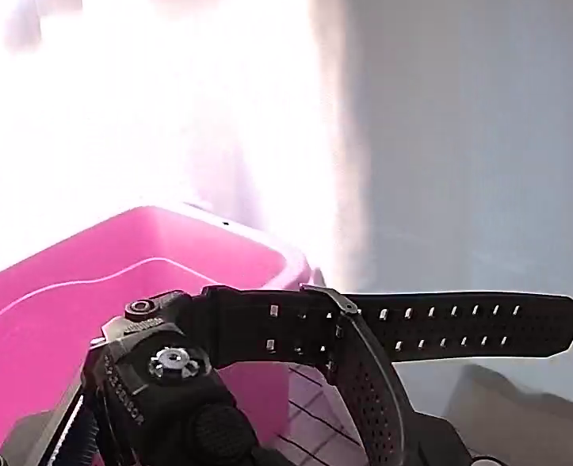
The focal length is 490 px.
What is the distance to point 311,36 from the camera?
258 mm

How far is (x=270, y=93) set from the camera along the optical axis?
1.370 ft

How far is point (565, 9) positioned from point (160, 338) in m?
0.286

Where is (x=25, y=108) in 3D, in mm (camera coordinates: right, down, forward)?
(-341, -170, 568)

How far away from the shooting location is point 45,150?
2.001 feet

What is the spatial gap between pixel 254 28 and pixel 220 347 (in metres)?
0.344

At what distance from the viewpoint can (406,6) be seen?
0.239 m

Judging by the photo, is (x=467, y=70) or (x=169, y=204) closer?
(x=467, y=70)

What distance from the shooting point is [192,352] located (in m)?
0.087

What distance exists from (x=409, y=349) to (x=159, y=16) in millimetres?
364

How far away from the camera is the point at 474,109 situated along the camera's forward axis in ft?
0.937

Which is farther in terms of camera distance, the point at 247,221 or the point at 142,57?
the point at 247,221

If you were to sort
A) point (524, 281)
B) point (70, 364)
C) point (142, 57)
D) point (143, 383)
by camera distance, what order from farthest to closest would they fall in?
1. point (70, 364)
2. point (142, 57)
3. point (524, 281)
4. point (143, 383)

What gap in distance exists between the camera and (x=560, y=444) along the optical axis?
1.121 feet

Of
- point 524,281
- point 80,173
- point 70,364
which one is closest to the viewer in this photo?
point 524,281

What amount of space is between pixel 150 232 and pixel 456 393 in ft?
1.137

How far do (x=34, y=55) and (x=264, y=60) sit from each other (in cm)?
35.6

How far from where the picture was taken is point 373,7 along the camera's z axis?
0.769ft

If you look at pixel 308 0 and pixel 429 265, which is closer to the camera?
pixel 308 0

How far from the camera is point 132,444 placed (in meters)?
0.078

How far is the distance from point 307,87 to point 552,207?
0.180 meters

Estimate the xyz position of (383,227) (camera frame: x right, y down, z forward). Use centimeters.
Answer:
(5.9, -0.4, 29.1)

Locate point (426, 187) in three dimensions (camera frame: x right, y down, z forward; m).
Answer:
(0.085, -0.028, 0.287)
